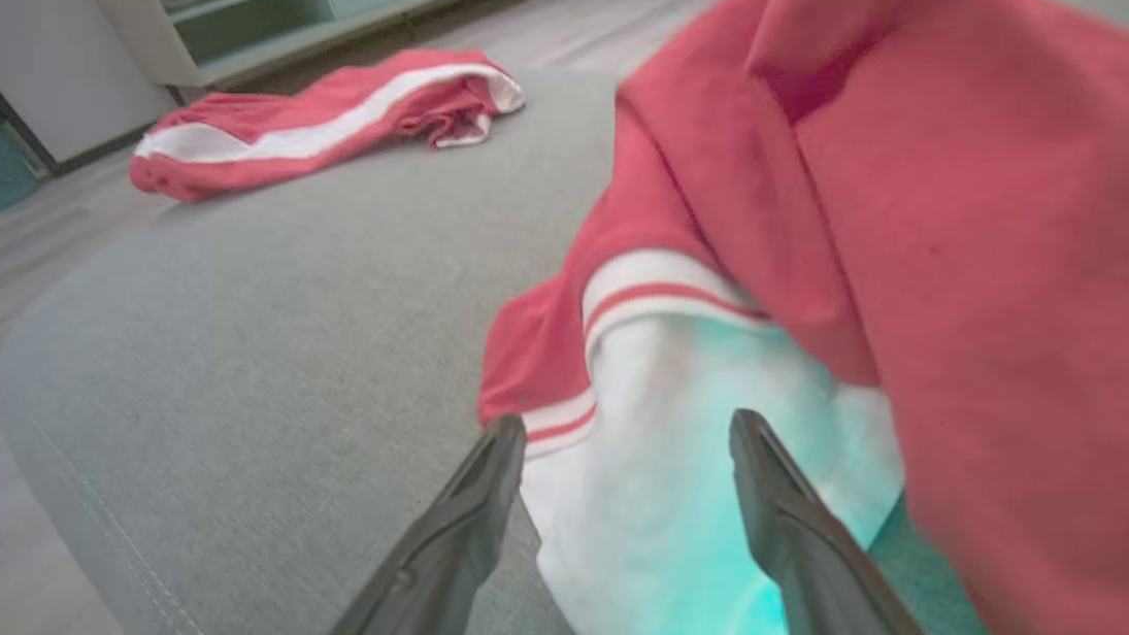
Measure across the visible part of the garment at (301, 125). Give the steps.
True size ≈ 26.8 cm
Opposite edges: (132, 160), (515, 81)
Size in the image = √((515 − 132)² + (160 − 81)²) = 391 px
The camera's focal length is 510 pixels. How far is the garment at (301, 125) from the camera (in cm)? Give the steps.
Depth = focal length × true size / size in the image = 510 × 26.8 / 391 = 35.0 cm
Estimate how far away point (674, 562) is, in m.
0.11
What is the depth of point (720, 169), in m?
0.13
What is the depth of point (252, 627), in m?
0.15
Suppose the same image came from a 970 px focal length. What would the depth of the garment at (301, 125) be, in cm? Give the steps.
Depth = focal length × true size / size in the image = 970 × 26.8 / 391 = 66.5 cm
